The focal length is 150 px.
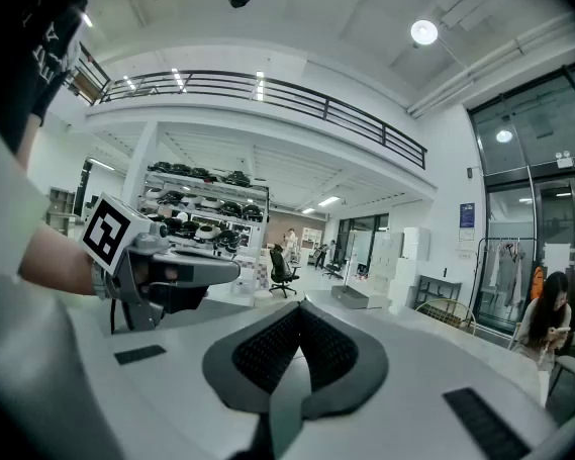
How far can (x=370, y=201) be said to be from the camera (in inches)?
173.69

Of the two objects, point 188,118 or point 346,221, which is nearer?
point 188,118

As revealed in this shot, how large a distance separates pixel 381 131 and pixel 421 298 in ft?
11.427

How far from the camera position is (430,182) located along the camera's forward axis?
226.3 cm

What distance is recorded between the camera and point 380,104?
102.26 inches

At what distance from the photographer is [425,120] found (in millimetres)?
2487

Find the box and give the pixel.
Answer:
(357, 296)

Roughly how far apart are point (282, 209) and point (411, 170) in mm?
4817

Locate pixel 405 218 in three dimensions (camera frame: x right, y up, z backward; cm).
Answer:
(290.5, 27.6, -314.3)

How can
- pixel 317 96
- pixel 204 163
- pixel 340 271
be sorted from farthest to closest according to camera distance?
1. pixel 340 271
2. pixel 204 163
3. pixel 317 96

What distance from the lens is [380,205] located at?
4.071 m

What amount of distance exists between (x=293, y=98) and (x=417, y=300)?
4.449 metres

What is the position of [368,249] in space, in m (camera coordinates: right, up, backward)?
(2.752, -0.665, -4.780)

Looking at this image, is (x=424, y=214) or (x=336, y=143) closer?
(x=336, y=143)

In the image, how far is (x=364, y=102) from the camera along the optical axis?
253.1cm

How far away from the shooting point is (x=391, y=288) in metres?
2.726

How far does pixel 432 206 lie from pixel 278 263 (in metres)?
3.568

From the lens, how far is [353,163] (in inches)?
83.90
